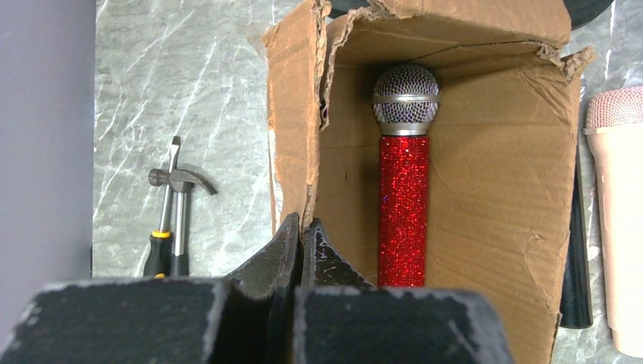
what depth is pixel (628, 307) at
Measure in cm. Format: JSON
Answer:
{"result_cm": 29.1}
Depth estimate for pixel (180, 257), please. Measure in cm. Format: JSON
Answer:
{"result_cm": 33.6}
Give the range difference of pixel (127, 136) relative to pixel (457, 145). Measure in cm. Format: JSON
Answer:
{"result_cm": 10.0}
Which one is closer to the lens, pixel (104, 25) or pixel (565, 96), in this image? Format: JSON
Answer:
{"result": "pixel (565, 96)"}
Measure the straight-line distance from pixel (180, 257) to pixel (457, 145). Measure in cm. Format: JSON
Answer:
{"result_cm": 28.4}
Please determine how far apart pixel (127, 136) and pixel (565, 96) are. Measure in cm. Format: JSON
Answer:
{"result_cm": 37.7}
